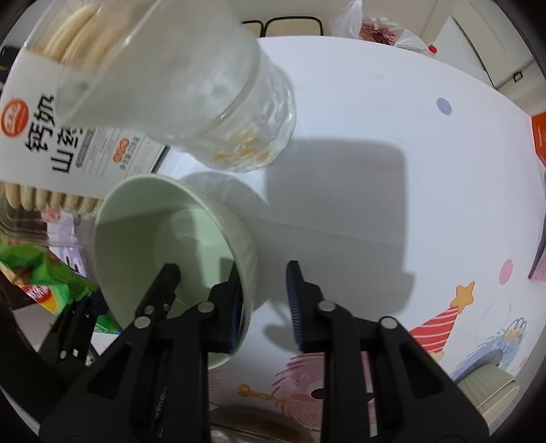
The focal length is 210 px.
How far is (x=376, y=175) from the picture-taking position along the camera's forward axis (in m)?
0.12

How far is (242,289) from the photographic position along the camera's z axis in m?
0.09

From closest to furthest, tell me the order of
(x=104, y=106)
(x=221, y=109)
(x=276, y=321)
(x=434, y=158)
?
(x=104, y=106)
(x=221, y=109)
(x=434, y=158)
(x=276, y=321)

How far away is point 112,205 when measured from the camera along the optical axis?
0.335 feet

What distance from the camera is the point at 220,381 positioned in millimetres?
156

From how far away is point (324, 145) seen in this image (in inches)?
4.87

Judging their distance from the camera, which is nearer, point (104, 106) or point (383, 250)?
point (104, 106)

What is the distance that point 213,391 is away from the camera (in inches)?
6.32

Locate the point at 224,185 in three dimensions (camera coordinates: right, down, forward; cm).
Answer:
(-2.8, -2.0, 14.3)

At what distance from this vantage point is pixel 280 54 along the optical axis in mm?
126

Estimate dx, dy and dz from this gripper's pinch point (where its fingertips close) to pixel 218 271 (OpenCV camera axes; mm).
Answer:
(-33, 3, 11)

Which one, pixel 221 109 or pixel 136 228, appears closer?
pixel 221 109

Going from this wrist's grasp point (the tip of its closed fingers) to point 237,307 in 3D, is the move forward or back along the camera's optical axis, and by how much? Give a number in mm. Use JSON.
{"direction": "back", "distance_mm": 46}

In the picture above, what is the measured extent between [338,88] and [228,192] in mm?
105

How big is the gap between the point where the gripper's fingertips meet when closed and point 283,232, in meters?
0.03

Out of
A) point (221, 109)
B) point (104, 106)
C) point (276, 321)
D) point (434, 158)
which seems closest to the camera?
point (104, 106)

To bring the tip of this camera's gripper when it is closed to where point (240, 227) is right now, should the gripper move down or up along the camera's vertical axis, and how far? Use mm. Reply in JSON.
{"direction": "up", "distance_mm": 29}

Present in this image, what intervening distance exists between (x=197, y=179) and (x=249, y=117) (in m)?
0.08

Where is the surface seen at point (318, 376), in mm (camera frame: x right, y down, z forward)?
(44, 133, 131)

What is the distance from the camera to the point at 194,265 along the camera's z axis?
0.473 ft

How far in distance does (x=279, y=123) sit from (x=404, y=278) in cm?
12.6

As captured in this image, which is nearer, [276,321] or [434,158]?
[434,158]

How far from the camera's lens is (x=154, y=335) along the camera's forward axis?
62 millimetres

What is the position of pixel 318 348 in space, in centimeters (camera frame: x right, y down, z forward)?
(2.1, 5.2, 6.7)

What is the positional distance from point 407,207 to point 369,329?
83 mm

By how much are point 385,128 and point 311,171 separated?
59 mm

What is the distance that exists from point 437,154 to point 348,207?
78 millimetres
